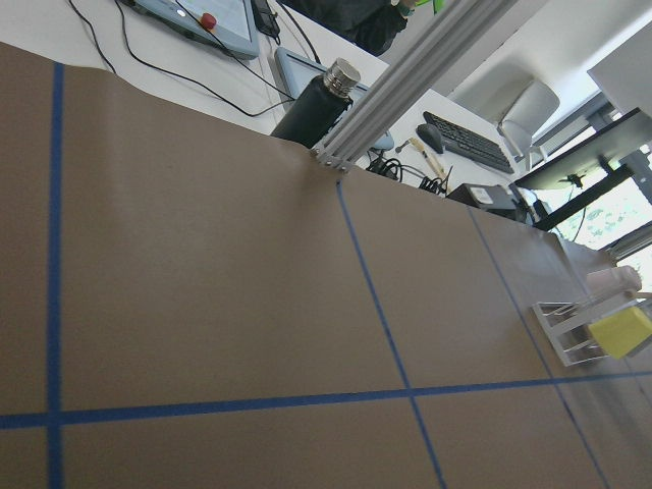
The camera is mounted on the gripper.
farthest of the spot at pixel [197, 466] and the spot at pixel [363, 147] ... spot at pixel [363, 147]
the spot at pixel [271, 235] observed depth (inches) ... 20
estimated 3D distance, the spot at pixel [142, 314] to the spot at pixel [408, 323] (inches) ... 11
